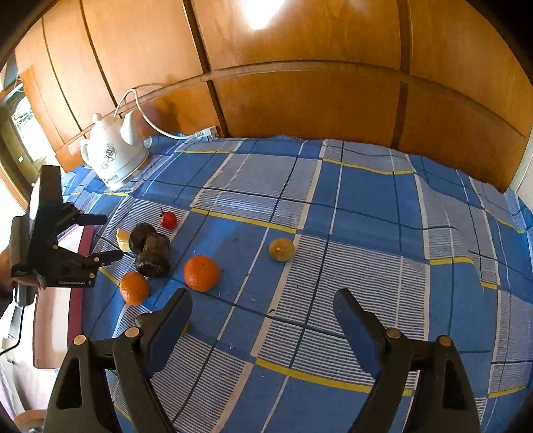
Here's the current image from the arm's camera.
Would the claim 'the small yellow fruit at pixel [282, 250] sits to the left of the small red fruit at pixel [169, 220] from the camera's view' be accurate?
no
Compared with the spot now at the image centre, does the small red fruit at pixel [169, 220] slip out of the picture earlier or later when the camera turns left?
later
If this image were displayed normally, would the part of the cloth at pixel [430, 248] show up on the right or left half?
right
